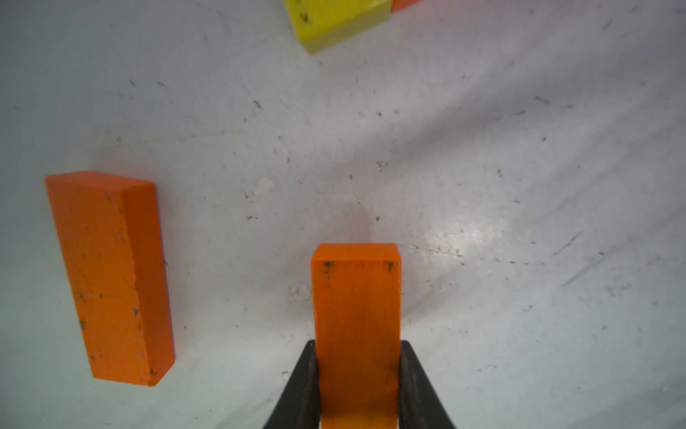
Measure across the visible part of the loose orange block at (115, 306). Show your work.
True size ≈ 8.8 cm
Endpoints: (98, 172), (125, 382)
Size in pixels = √((125 − 98)² + (382 − 172)²) = 212 px
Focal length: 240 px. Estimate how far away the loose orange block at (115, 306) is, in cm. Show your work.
Depth = focal length × true size ÷ size in pixels = 240 × 8.8 ÷ 212 = 10.0 cm
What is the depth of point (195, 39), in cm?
8.0
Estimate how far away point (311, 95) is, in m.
0.084
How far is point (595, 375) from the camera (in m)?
0.117
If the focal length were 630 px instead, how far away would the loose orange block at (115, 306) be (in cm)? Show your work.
Depth = focal length × true size ÷ size in pixels = 630 × 8.8 ÷ 212 = 26.2 cm
